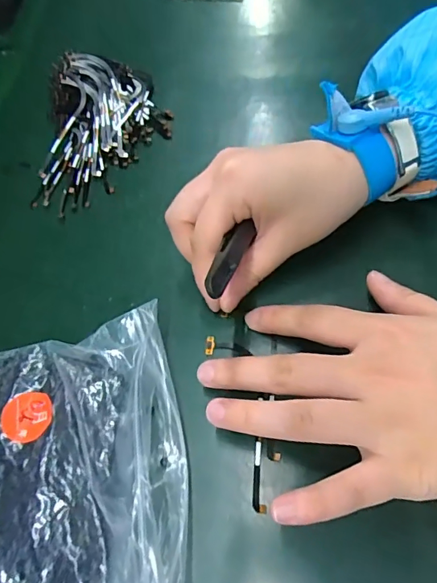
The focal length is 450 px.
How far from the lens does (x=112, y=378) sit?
0.726 feet

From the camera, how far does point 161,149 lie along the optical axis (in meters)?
0.318

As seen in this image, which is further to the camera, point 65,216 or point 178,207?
point 65,216

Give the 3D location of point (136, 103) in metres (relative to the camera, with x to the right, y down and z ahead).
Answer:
(-0.061, -0.140, 0.337)

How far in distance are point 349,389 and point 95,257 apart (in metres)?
0.173

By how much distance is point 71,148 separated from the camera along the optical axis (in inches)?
12.83

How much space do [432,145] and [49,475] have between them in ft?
0.812

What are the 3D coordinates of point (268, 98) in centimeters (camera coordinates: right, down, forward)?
(3.6, -14.0, 32.4)

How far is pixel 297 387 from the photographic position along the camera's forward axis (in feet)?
0.635

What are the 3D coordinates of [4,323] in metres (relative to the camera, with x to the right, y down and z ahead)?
(-0.122, 0.018, 0.266)

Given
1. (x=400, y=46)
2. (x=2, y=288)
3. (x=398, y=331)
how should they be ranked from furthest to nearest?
(x=2, y=288) → (x=400, y=46) → (x=398, y=331)

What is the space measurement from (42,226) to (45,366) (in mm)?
102

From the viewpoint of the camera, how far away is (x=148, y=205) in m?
0.294

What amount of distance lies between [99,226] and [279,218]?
5.04 inches

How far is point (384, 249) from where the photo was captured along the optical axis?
0.258 m

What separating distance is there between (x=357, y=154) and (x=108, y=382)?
0.550 ft

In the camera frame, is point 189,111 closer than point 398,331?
No

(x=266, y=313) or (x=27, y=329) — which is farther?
(x=27, y=329)

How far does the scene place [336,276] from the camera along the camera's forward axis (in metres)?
0.255

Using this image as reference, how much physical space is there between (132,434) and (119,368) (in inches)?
1.30

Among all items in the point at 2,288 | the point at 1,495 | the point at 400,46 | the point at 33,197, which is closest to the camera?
the point at 1,495

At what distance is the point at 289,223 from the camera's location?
0.224 meters

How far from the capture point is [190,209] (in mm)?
232
